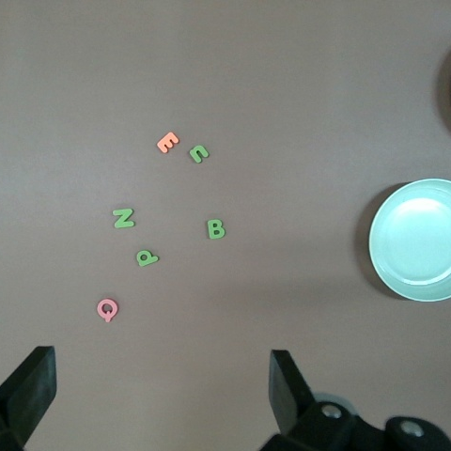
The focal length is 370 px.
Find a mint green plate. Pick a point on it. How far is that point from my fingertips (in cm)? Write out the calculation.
Where the fingertips would meet: at (163, 367), depth ≈ 16.4 cm
Mint green plate: at (426, 235), depth ≈ 59.8 cm
Ahead = object depth − fingertip depth = 59.8 − 16.4 = 43.4 cm
Right of the fingertips ≈ 40.8 cm
Down from the fingertips ≈ -5.3 cm
Total distance = √(ahead² + right² + down²) = √(43.4² + 40.8² + (-5.3)²) = 59.8 cm
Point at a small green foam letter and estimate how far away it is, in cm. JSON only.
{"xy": [215, 225], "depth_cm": 59.9}
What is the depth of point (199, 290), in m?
0.609
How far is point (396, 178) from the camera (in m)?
0.599
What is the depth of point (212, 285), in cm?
60.9
